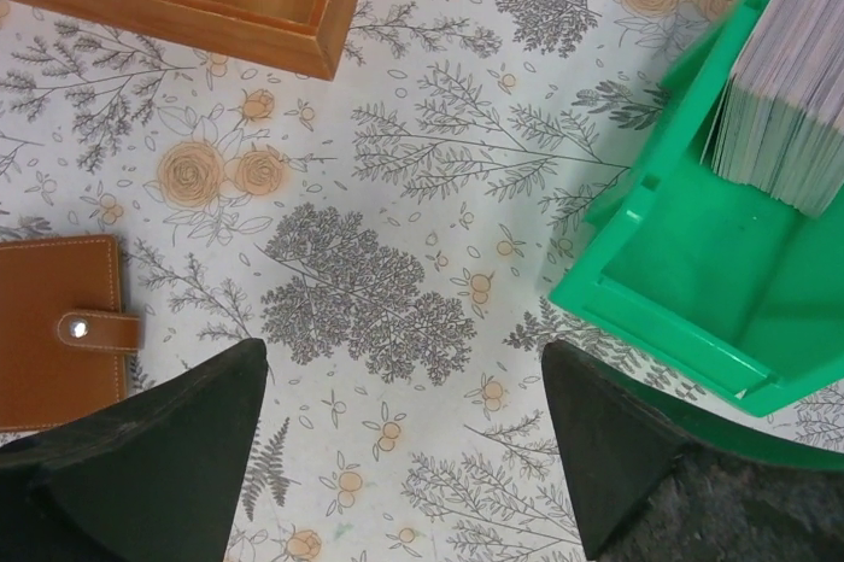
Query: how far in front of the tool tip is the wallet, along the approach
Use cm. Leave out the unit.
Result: 7.4
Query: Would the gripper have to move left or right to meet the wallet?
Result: left
